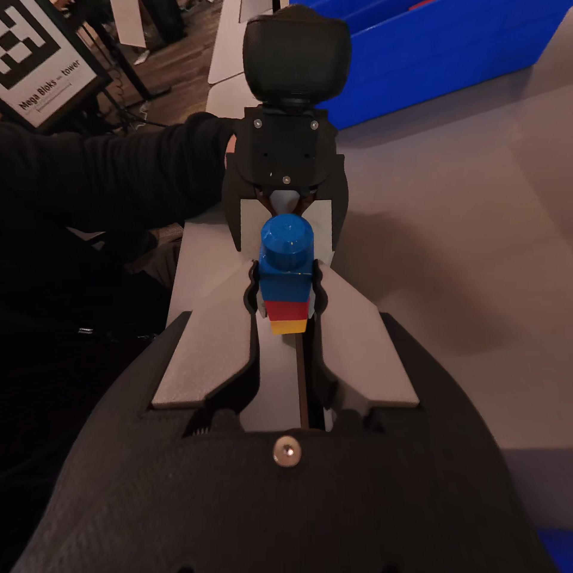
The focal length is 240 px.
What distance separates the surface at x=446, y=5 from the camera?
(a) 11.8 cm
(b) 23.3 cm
(b) 23.3 cm

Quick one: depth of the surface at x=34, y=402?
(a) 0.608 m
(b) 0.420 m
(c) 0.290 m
(c) 0.290 m

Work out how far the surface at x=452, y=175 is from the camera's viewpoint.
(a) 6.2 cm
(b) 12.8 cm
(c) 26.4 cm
(c) 26.4 cm

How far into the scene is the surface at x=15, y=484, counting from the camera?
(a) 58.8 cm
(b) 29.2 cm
(b) 29.2 cm

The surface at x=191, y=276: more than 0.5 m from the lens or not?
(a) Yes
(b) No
(b) No

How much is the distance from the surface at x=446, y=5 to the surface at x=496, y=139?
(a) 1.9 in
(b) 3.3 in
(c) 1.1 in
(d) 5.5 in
(d) 5.5 in

